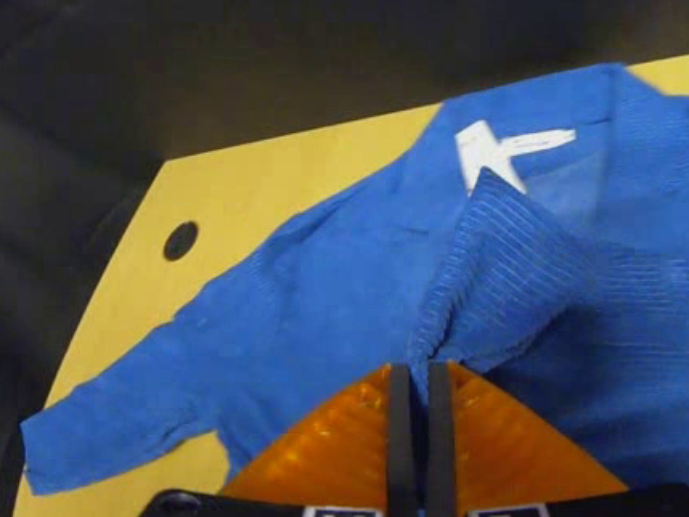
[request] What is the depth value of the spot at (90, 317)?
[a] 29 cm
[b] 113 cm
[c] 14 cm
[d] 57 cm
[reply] d
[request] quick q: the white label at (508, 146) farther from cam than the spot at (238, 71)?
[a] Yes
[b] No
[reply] b
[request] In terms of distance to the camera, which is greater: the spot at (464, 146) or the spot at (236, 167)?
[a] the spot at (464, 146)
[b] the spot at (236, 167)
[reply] b
